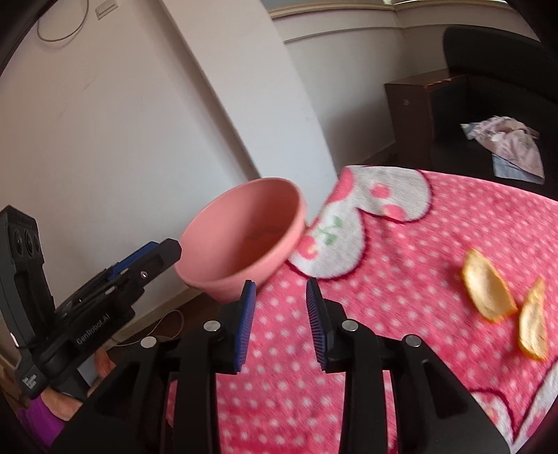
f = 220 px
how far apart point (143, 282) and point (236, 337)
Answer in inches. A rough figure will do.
It's about 3 inches.
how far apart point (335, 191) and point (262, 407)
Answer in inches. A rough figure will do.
It's about 11 inches.
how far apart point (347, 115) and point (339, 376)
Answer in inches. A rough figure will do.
It's about 45 inches.
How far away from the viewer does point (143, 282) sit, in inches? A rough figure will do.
Approximately 5 inches.
